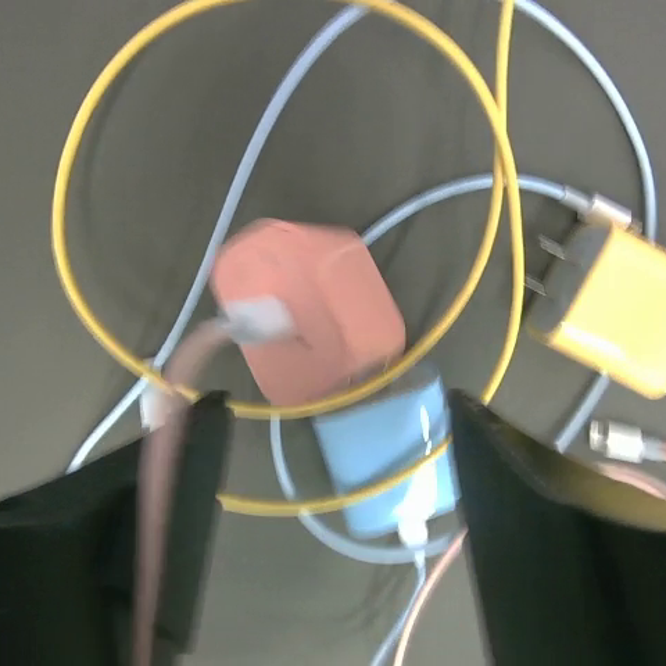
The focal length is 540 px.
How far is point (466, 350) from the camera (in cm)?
19.0
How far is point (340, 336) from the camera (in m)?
0.149
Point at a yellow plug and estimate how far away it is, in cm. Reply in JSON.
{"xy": [626, 305], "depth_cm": 16.4}
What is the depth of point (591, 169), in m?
0.181
